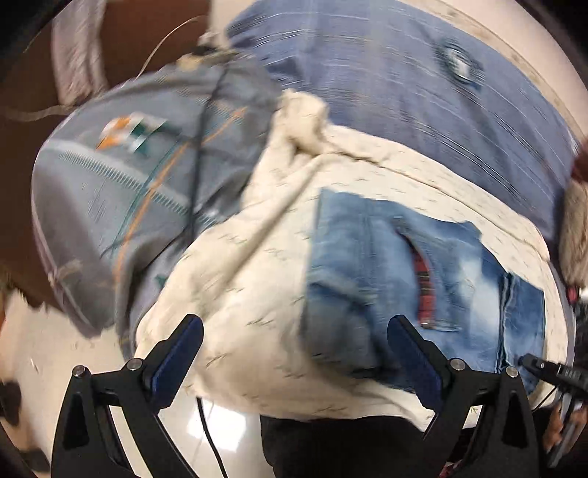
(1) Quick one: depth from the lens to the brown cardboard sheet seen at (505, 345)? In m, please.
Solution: I don't see a brown cardboard sheet.
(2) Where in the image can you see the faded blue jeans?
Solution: (415, 290)
